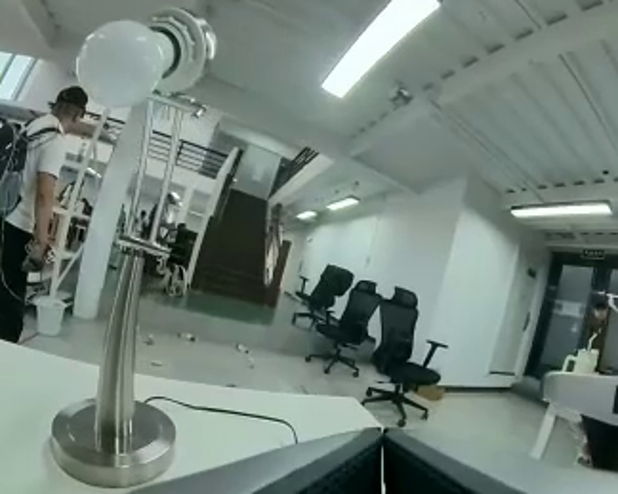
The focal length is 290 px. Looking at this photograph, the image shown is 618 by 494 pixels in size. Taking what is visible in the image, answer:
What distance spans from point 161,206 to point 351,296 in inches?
134.65

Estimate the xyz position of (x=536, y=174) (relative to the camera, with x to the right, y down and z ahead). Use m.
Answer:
(2.599, -0.962, 2.709)

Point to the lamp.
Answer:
(113,435)

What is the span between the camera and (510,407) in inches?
110.05

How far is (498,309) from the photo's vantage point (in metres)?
3.444

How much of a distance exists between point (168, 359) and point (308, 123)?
2992 millimetres

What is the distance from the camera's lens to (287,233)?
5.850m

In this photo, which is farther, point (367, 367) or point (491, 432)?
point (367, 367)

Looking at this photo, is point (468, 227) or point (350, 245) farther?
point (350, 245)

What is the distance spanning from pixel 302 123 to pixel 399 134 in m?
1.186

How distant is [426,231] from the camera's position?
365.7cm

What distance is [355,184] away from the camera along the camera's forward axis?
507.2 centimetres

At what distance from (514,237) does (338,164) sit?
110.67 inches

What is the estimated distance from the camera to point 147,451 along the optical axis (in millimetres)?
264

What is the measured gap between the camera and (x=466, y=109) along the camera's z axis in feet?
7.623

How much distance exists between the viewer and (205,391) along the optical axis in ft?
1.629

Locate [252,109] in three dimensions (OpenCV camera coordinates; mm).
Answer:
(-692, -1611, 3365)

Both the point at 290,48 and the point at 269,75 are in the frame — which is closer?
the point at 290,48
